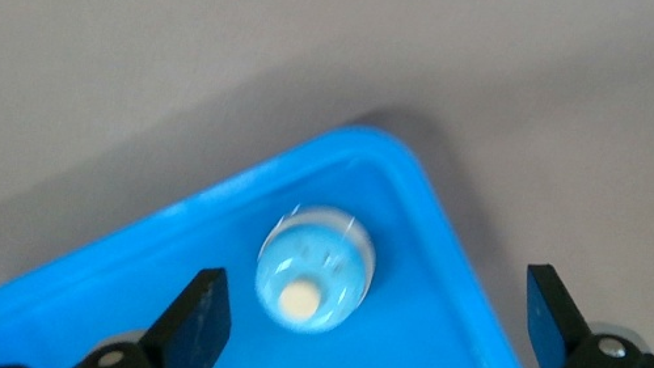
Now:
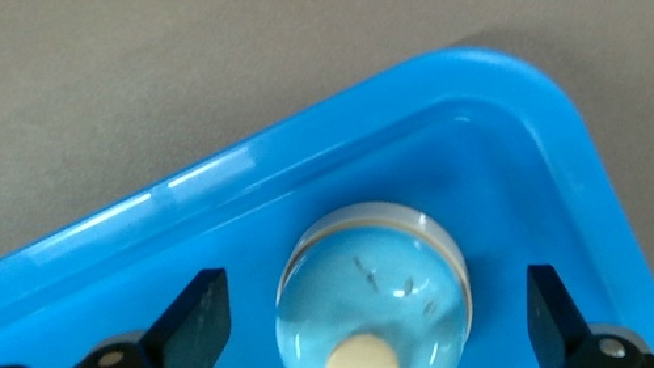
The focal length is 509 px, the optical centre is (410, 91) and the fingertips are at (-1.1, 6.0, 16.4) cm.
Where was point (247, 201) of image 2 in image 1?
[242, 206]
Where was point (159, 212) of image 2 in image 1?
[188, 212]
